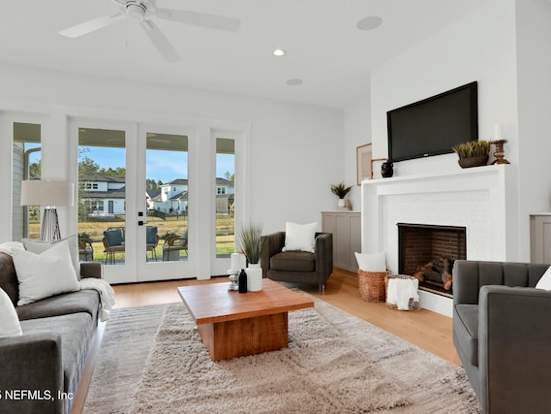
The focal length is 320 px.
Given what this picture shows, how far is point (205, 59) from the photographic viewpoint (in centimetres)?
387

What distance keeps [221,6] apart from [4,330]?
282 centimetres

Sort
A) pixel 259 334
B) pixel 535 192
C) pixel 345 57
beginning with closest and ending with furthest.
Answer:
pixel 259 334 < pixel 535 192 < pixel 345 57

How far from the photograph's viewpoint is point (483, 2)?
9.31 ft

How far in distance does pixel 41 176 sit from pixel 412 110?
4.63 m

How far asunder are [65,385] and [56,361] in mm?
202

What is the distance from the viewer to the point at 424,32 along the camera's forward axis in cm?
332

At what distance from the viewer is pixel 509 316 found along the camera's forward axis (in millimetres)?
1443

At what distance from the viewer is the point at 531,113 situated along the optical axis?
108 inches

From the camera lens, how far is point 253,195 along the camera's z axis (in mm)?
5122

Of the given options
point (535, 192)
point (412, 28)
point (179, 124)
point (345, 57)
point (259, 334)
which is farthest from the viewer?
point (179, 124)

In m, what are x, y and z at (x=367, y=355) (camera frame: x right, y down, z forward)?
(0.65, 1.04, 2.28)

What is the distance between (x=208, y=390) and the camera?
6.05ft

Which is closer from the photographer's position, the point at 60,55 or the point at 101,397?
the point at 101,397

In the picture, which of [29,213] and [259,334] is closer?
[259,334]

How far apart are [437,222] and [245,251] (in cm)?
207

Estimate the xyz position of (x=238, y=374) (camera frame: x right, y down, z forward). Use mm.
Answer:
(-228, 1040, 2010)

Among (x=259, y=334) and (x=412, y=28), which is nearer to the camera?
(x=259, y=334)

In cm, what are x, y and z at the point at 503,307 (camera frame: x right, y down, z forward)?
(102, 45, 145)

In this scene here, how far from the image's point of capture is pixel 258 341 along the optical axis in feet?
7.58

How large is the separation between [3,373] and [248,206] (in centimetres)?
400

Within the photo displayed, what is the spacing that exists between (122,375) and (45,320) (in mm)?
573

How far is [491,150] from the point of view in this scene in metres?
2.88
